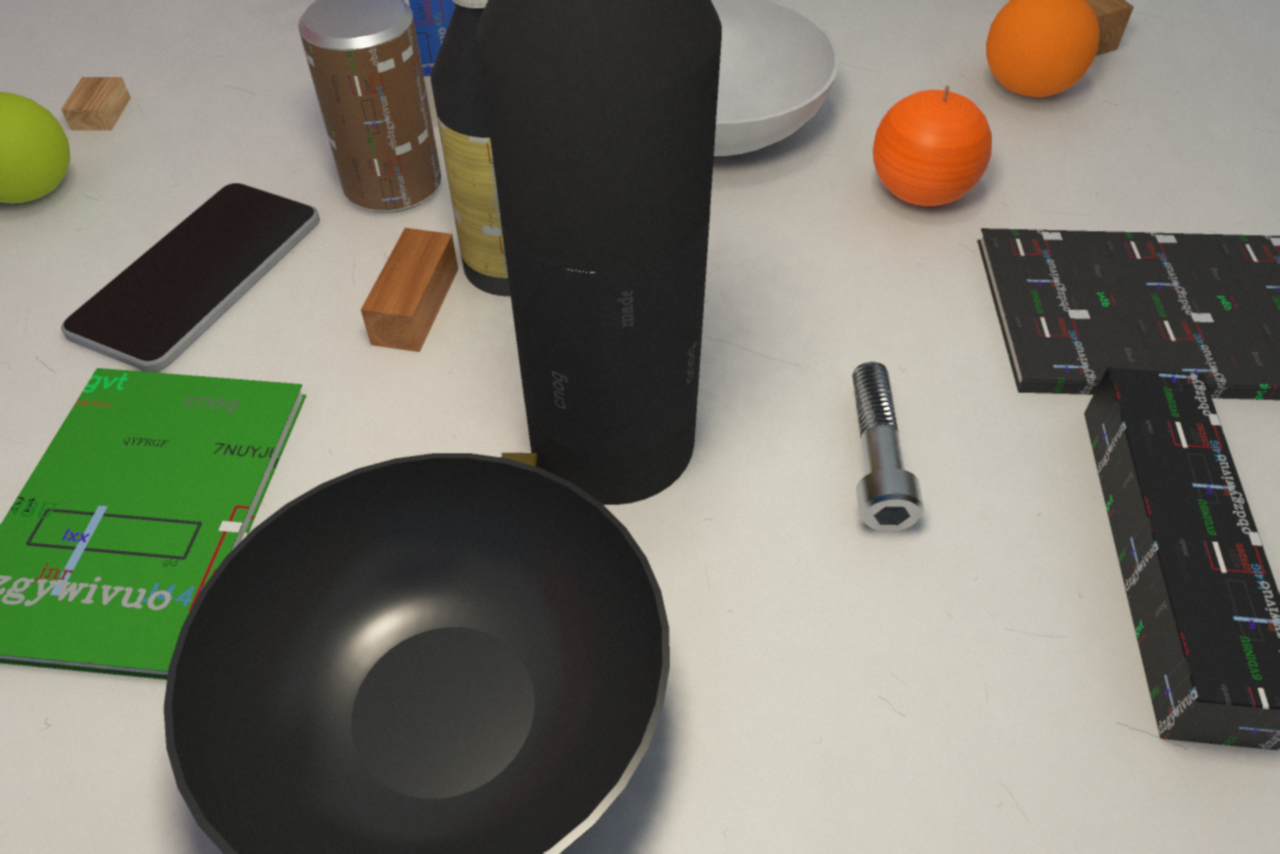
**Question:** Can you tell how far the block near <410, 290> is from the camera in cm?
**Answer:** 57.5

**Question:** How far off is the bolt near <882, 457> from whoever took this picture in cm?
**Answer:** 50.2

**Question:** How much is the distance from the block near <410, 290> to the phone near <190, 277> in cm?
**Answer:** 14.6

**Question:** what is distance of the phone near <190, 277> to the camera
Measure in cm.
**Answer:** 61.1

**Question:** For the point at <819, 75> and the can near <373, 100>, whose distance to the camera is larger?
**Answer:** point at <819, 75>

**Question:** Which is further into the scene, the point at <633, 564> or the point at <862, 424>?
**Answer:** point at <862, 424>

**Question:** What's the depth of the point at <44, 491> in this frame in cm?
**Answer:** 50.6

